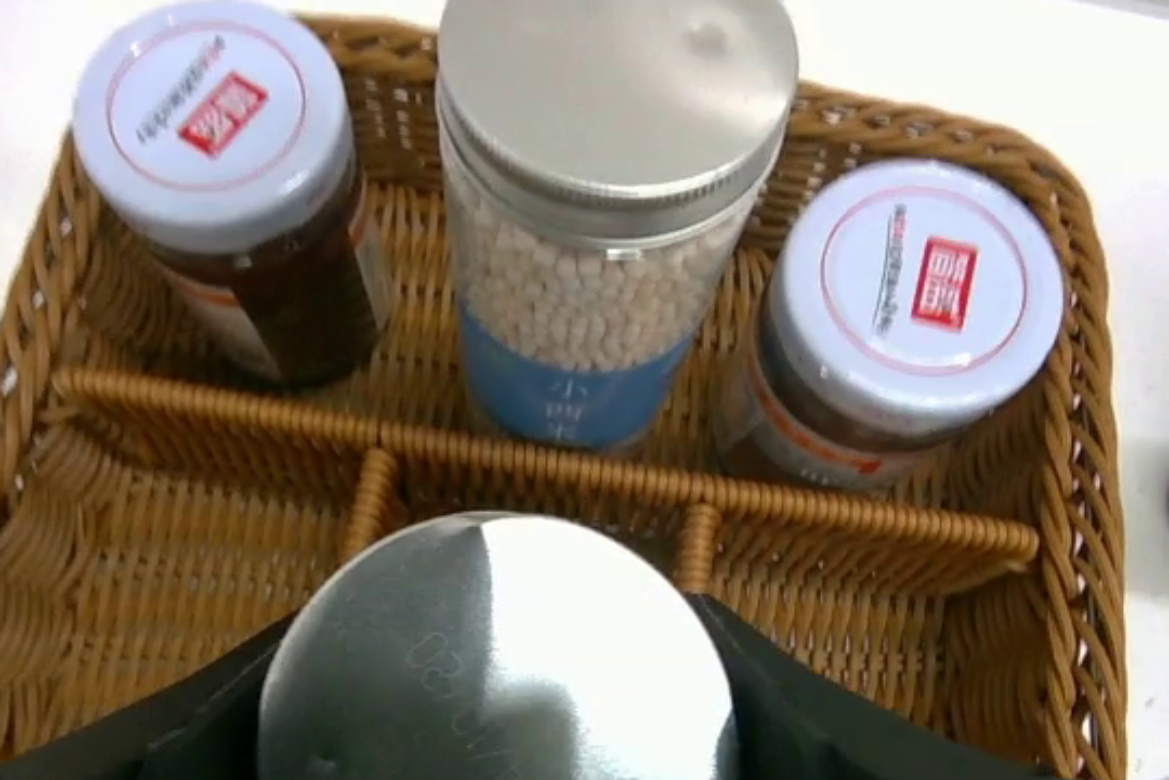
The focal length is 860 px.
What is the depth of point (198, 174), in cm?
18.9
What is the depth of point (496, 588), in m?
0.10
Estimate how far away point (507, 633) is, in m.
0.10
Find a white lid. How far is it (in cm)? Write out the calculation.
Position in the image: (211, 109)
Endpoints: (93, 179), (337, 67)
Size in pixels = √((337 − 93)² + (179 − 67)²) = 268 px
Physical size ≈ 6.1 cm
Depth = focal length × physical size / size in pixels = 860 × 6.1 / 268 = 19.6 cm
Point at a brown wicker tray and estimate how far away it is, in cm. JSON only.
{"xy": [128, 512], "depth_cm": 26.2}
